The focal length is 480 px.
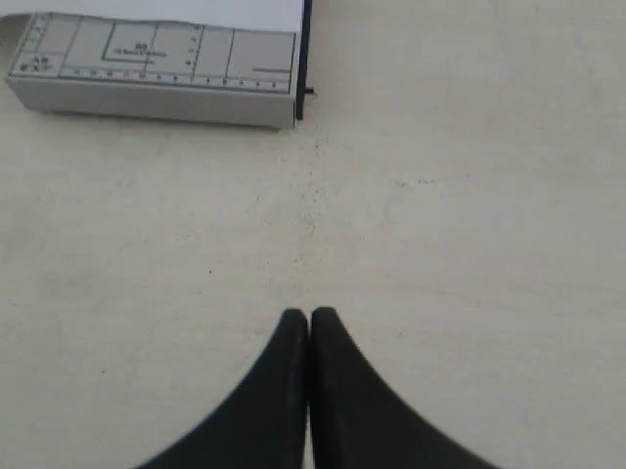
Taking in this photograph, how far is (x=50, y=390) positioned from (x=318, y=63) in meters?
0.267

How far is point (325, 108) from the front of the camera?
33.7 cm

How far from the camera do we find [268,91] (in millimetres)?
295

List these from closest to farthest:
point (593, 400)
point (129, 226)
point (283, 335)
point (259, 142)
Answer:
1. point (283, 335)
2. point (593, 400)
3. point (129, 226)
4. point (259, 142)

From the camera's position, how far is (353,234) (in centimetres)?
29.4

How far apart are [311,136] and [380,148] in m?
0.047

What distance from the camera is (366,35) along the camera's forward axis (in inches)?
14.54

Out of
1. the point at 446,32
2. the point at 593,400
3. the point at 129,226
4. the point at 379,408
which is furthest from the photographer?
the point at 446,32

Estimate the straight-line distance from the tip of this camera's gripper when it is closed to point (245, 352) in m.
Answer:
0.151

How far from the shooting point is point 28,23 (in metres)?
0.315

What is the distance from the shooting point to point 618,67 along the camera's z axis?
1.171 ft

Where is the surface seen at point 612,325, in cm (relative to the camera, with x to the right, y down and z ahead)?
(16.7, 6.2, 27.1)

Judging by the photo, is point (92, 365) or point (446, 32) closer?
point (92, 365)

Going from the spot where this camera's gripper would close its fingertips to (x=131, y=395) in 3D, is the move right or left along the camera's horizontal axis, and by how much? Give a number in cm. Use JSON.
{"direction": "left", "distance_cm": 9.2}

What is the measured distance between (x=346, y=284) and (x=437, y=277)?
5.4cm

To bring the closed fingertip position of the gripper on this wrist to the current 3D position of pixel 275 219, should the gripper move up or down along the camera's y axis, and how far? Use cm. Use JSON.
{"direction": "up", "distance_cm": 2.9}

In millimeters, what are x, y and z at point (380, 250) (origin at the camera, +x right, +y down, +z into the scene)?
(41, 22, 289)

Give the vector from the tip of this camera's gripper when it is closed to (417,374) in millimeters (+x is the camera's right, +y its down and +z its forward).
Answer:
(56, 54, 137)

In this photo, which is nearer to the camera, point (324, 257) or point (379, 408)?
point (379, 408)

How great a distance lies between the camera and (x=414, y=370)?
25.8 cm

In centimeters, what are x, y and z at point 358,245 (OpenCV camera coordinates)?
(2.8, 1.9, 29.0)

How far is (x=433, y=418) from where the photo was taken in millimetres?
248

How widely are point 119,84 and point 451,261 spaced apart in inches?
8.90

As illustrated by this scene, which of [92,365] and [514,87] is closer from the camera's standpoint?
[92,365]

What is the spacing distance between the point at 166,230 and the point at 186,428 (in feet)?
0.367

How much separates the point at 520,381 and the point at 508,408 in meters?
0.016

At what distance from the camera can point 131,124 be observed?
0.327 m
